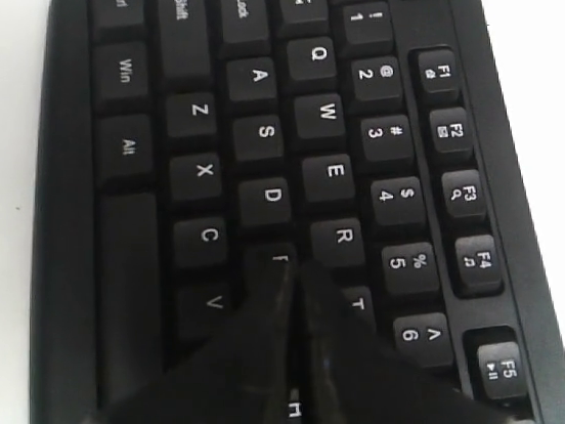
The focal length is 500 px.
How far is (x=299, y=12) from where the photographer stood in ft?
0.51

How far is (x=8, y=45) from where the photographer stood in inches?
6.77

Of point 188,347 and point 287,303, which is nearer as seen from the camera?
point 287,303

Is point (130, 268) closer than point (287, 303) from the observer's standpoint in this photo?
No

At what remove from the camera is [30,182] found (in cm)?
16.4

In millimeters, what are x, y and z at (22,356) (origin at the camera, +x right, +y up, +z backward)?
(-77, -43, -154)

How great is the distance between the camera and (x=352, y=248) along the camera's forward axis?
0.14 m

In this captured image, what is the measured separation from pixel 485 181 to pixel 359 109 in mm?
43

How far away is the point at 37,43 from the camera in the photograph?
0.17 meters

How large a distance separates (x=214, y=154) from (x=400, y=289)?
6.5cm

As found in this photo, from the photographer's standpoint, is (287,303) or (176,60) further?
(176,60)

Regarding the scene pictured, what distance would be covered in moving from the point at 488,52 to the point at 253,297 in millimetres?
113

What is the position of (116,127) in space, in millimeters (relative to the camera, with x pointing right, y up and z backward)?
(-49, 25, -149)

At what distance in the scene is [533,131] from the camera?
168 mm

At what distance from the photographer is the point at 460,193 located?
144 mm

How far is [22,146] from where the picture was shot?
0.17 meters

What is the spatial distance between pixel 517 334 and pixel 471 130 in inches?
2.32
